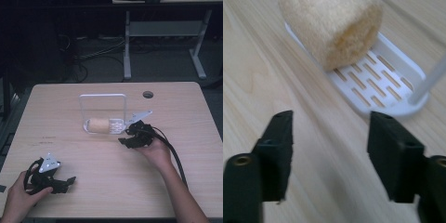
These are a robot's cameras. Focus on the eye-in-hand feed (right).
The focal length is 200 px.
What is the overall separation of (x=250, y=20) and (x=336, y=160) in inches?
6.86

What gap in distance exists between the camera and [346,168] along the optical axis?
0.15 meters

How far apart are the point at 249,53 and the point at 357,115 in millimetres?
120

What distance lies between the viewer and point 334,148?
0.16 m

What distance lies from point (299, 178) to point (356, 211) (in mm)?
44

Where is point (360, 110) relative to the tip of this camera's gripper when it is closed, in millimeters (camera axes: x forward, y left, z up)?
(57, -25, 8)

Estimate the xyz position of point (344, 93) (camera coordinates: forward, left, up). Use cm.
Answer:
(17.7, -0.8, 1.6)

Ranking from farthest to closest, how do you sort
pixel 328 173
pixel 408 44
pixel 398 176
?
1. pixel 408 44
2. pixel 328 173
3. pixel 398 176

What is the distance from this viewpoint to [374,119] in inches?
3.75

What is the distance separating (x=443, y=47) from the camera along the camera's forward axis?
223 mm

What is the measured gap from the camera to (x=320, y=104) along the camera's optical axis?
0.17m

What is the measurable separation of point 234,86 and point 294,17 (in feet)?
0.26

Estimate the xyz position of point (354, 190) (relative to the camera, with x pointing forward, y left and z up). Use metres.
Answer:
(0.144, -0.014, -0.055)

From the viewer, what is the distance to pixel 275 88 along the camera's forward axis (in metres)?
0.17

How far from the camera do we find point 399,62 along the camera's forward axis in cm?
19.4

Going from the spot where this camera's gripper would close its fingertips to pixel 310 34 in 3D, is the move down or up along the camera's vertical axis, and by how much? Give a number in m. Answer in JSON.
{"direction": "up", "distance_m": 0.068}

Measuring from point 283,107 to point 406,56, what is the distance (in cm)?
12.2

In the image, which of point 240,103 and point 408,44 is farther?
point 408,44

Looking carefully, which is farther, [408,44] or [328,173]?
[408,44]

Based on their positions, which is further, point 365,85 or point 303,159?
point 365,85

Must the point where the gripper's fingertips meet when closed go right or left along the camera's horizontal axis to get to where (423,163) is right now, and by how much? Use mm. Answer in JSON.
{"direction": "right", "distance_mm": 35}

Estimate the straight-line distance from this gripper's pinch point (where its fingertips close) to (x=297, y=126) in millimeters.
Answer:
55

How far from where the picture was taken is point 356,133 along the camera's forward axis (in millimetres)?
164

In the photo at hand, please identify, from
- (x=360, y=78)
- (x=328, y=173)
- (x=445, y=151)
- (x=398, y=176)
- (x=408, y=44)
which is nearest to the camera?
(x=398, y=176)

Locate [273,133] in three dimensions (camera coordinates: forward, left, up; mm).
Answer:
(77, 24, -9)

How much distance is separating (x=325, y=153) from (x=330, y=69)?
0.242 feet

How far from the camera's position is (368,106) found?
0.17 metres
